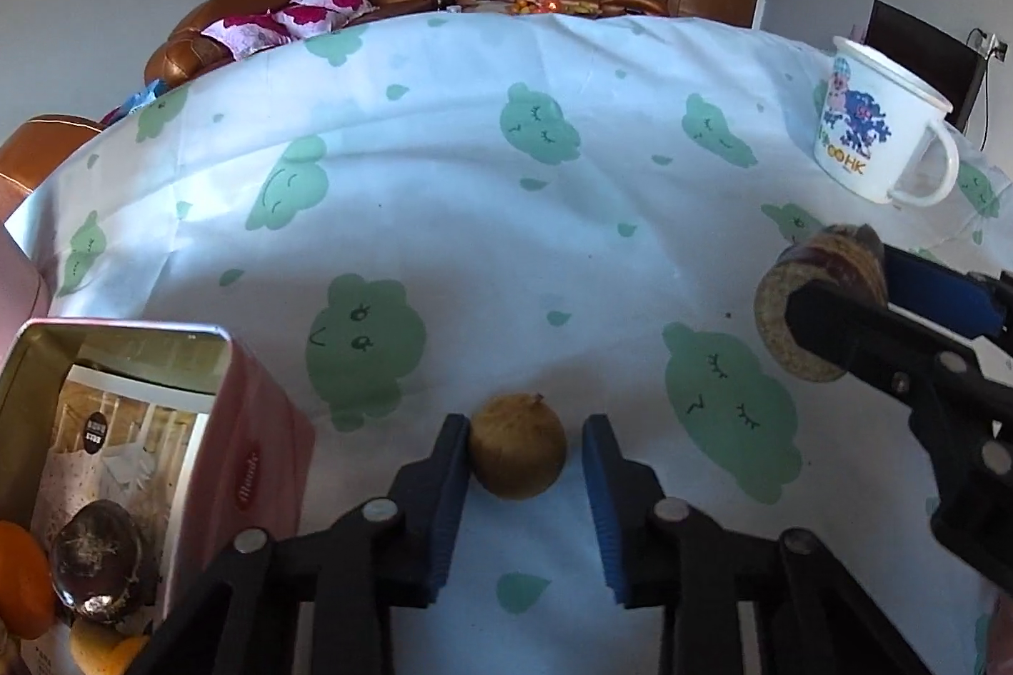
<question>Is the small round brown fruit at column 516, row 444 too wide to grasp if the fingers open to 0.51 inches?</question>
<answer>yep</answer>
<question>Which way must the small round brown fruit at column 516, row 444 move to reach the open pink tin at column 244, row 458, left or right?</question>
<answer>left</answer>
